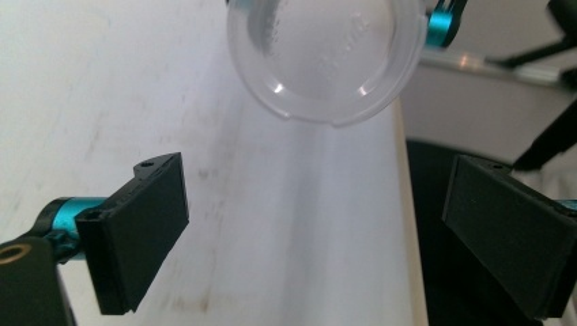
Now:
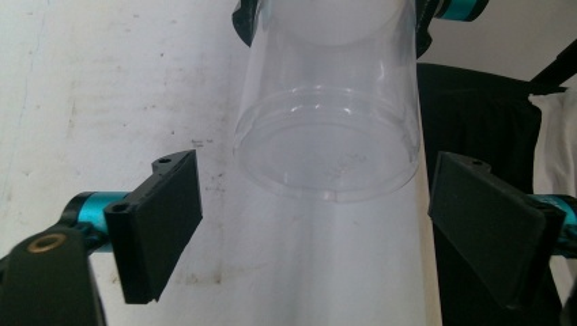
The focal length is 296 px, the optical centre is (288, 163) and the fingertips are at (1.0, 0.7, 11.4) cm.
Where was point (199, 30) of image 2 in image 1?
[218, 82]
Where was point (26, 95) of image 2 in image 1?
[58, 121]
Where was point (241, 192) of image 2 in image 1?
[239, 220]
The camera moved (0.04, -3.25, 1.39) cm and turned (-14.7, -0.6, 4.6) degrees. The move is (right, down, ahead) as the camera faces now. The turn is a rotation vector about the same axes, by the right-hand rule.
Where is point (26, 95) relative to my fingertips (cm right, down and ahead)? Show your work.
In image 1: (58, 121)
Lens distortion: small
With the camera's turn undone = (58, 121) rotated by (14.7, 0.6, -4.6) degrees = (42, 60)
Shift in y = 60 - 95 = -35 px
Pixels from centre = 60 - 163 = -103 px
Depth = (focal length * move down - pixels from centre * move ahead) / shift = (296 * (-3.25) - (-103) * 1.39) / (-35) = (-962 - (-143.17)) / (-35) = -818.83 / (-35) = 23.4 cm
Right of the camera ~ -20.9 cm
Down from the camera ~ -5.4 cm
Offset = (right, down, depth) - fingertips = (-20.9, -5.4, 23.4) - (1.0, 0.7, 11.4) = (-21.9, -6.1, 12.0) cm
If I closed now, would that point be between the fingertips? no
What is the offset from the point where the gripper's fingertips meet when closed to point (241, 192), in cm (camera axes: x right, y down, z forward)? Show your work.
In image 1: (239, 220)
Lens distortion: small
With the camera's turn undone = (239, 220) rotated by (14.7, 0.6, -4.6) degrees = (245, 147)
Shift in y = 147 - 192 = -45 px
Pixels from centre = 147 - 163 = -16 px
Depth = (focal length * move down - pixels from centre * move ahead) / shift = (296 * (-3.25) - (-16) * 1.39) / (-45) = (-962 - (-22.24)) / (-45) = -939.76 / (-45) = 20.9 cm
Right of the camera = (x - centre x) * depth / focal length = (241 - 288) * 20.9 / 296 = -3.3 cm
Down from the camera = (y - centre y) * depth / focal length = (192 - 163) * 20.9 / 296 = 2.0 cm
Offset = (right, down, depth) - fingertips = (-3.3, 2.0, 20.9) - (1.0, 0.7, 11.4) = (-4.3, 1.3, 9.5) cm
If I closed now, would that point be between the fingertips? no
